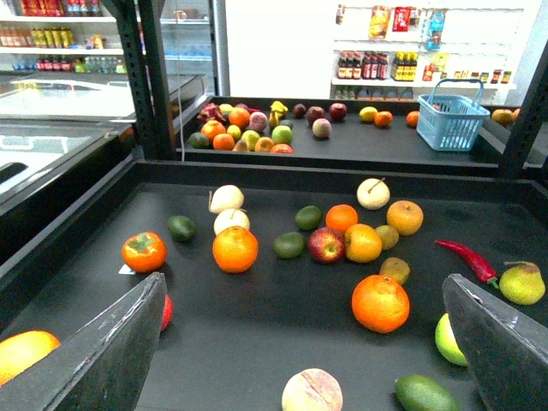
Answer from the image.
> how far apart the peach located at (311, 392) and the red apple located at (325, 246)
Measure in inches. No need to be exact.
14 inches
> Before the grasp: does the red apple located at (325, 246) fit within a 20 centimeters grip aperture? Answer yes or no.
yes
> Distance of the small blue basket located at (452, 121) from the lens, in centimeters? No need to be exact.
152 centimeters
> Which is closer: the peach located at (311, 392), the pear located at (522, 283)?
the peach
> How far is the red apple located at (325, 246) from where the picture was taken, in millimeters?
756 millimeters
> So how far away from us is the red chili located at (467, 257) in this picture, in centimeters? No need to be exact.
80 centimeters
